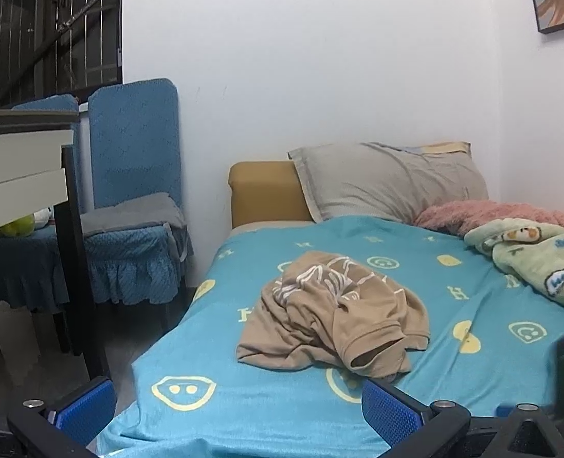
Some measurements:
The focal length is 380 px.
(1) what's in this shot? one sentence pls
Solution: A wrist or gripper camera view of a bedroom, with a rumpled piece of clothing lying on a made-up bed and covered chairs off to the left.
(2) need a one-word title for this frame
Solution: Bedroom
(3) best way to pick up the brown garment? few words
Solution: Pinch a fold, lift gently
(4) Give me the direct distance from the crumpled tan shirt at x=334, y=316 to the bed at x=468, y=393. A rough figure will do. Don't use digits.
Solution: one hundred ninety-seven millimetres
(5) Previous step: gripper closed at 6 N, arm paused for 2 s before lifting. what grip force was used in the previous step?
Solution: The gripper closed at 6 N.
